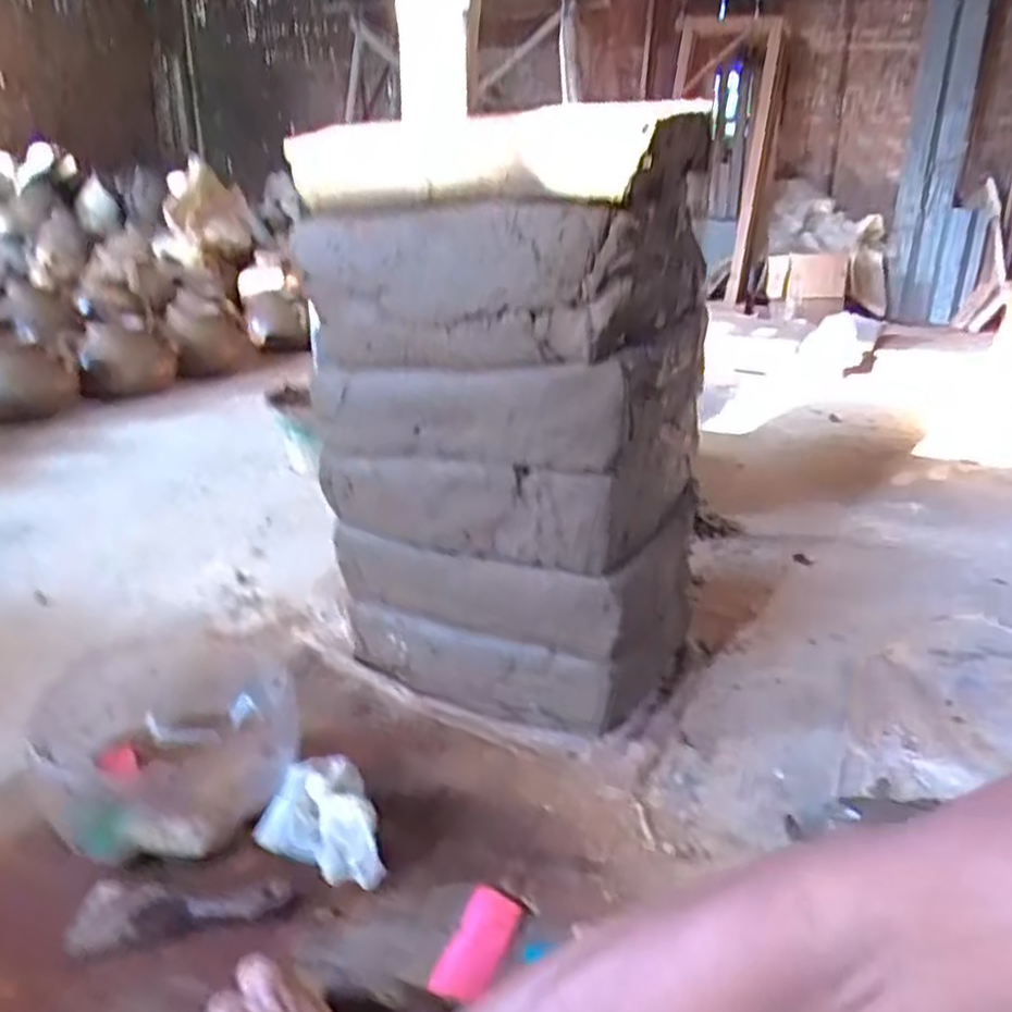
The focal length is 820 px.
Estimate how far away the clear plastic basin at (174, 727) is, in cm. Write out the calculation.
Edge pixels: (26, 748), (299, 748)
Physical span: about 28.3 cm
Span in pixels = 299 - 26 = 273 px
Distance = focal length * physical span / span in pixels = 820 * 28.3 / 273 = 85.0 cm
